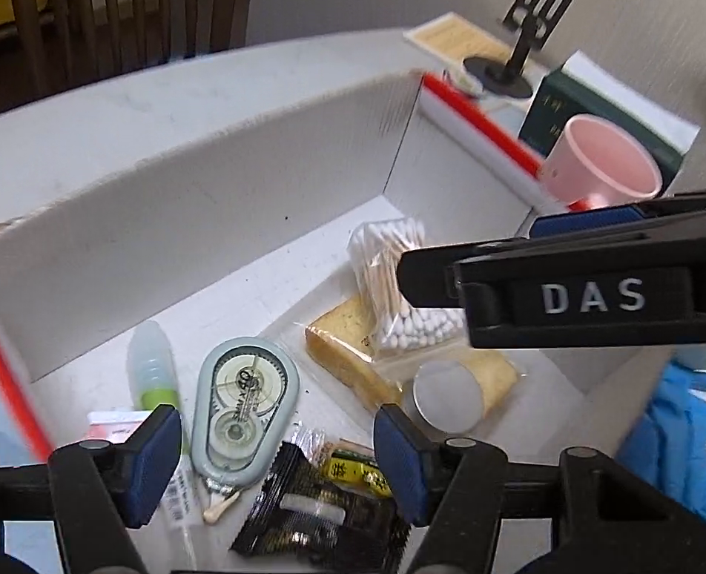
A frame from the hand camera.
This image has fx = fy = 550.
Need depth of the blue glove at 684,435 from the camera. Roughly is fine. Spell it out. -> Two hundred ninety-four millimetres.
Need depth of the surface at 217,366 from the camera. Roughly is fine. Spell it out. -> Two hundred seventy-seven millimetres.
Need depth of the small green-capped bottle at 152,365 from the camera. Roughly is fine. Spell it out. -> Two hundred sixty-three millimetres.
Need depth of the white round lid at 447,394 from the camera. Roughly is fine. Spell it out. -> Two hundred sixty-four millimetres.
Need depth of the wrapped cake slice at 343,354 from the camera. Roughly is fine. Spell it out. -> Two hundred eighty-five millimetres.
